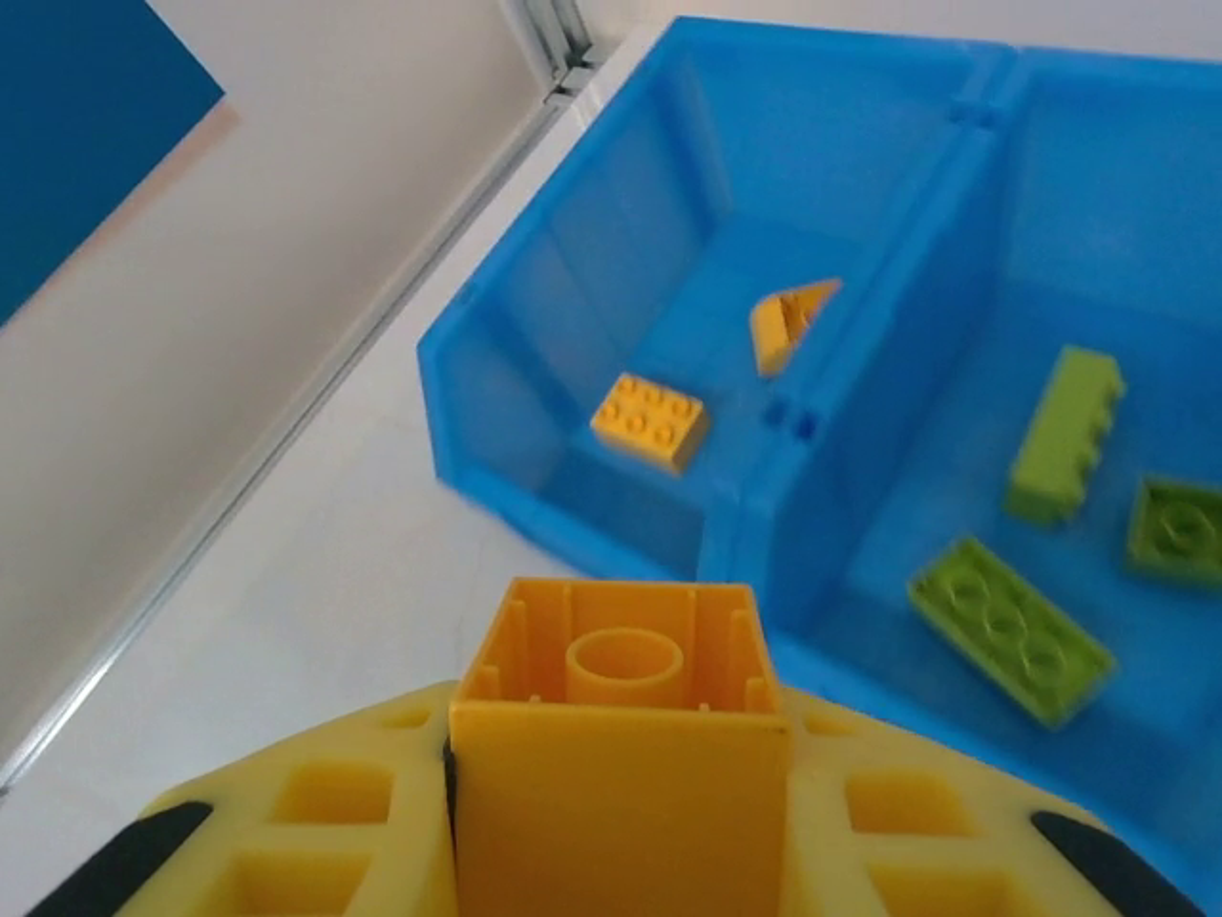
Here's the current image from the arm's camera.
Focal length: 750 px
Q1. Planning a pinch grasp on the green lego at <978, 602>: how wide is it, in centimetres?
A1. 3.3 centimetres

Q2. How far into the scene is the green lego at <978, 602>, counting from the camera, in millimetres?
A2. 274 millimetres

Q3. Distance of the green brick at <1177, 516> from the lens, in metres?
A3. 0.265 metres

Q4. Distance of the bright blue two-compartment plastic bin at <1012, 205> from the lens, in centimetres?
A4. 30.5 centimetres

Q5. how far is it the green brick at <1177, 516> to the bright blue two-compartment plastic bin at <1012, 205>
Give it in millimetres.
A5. 136 millimetres

